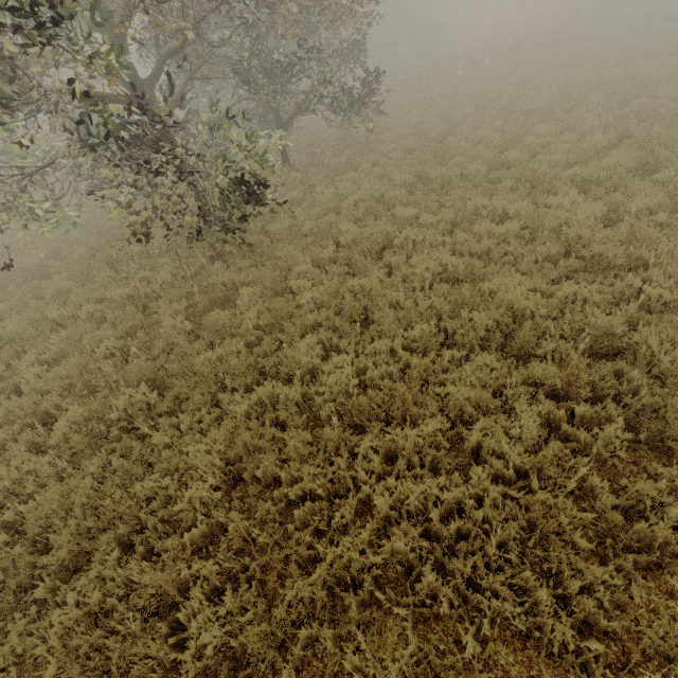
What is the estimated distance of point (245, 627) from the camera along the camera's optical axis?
119 inches

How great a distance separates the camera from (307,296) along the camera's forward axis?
6.64 metres

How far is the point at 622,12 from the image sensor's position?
3384 cm

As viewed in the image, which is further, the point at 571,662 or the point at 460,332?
the point at 460,332

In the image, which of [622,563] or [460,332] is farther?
[460,332]

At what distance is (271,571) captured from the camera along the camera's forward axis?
3602 mm

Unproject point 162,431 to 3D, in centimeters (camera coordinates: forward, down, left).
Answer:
(497, 136, 259)

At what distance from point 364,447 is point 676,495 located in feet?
10.3

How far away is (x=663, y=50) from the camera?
18406 mm

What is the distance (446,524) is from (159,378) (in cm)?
477

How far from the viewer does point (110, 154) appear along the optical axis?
7.45 m

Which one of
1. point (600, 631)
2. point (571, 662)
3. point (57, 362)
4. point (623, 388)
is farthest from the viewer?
point (57, 362)

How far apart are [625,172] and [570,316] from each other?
253 inches

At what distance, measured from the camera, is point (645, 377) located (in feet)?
13.2

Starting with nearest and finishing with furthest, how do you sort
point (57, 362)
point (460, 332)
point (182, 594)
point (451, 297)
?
point (182, 594), point (460, 332), point (451, 297), point (57, 362)

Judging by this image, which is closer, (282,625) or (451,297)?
(282,625)

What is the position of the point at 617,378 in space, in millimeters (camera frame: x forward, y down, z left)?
(4590, 538, -3765)

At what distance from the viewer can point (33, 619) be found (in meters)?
3.44

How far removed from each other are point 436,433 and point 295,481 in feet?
5.99

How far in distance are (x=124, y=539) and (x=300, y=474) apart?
89.1 inches

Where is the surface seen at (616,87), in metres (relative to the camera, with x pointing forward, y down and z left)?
(15.98, -11.86, -13.06)

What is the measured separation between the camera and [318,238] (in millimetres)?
8898

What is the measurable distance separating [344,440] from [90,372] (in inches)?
193
